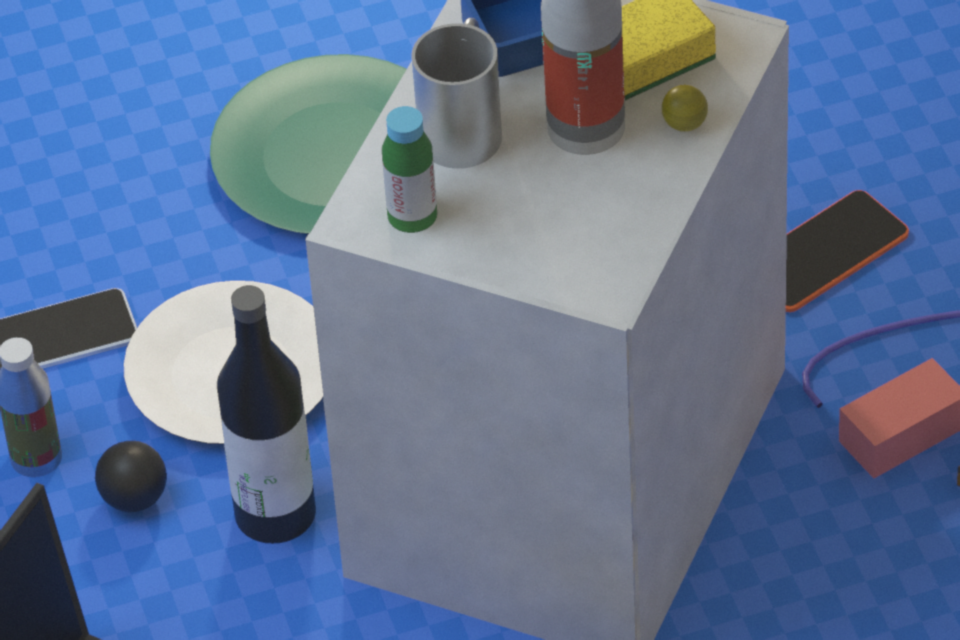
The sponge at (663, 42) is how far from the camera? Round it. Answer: 3.8 m
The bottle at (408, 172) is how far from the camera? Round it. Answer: 3.6 m
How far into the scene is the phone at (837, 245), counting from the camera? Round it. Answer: 4.3 m
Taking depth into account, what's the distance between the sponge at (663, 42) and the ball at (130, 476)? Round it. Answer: 0.7 m
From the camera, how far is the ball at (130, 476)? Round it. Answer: 4.0 m
